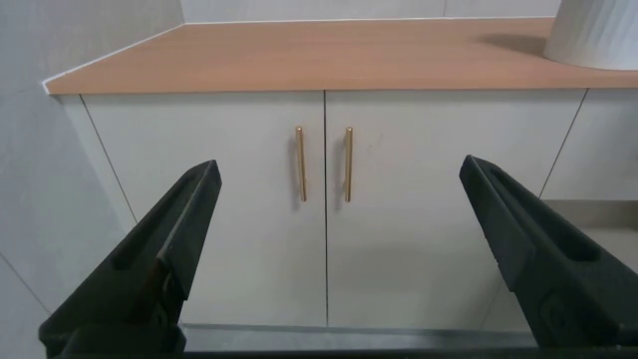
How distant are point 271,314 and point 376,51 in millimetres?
661

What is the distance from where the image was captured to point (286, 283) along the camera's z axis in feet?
2.46

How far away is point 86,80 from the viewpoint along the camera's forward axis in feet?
1.64

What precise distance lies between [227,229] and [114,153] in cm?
24.5

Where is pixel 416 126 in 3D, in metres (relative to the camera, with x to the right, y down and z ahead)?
(0.150, -0.088, 0.510)

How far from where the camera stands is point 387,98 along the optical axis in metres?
0.48

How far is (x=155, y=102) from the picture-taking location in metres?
0.50

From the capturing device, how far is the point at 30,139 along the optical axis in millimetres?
470

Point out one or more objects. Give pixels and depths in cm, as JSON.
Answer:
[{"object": "cupboard doors", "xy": [325, 200], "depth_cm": 60.5}]

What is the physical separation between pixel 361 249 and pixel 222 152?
0.34 meters

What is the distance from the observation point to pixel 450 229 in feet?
2.09

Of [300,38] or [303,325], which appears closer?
[300,38]

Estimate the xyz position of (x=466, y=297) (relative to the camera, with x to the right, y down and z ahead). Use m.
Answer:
(0.343, 0.271, 0.763)

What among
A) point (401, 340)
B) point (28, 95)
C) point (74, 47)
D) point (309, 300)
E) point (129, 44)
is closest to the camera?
point (28, 95)

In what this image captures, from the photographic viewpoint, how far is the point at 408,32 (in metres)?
0.75

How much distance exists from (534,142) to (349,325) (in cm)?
61.1

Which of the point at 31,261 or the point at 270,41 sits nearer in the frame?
the point at 31,261

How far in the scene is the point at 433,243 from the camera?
66.3 cm
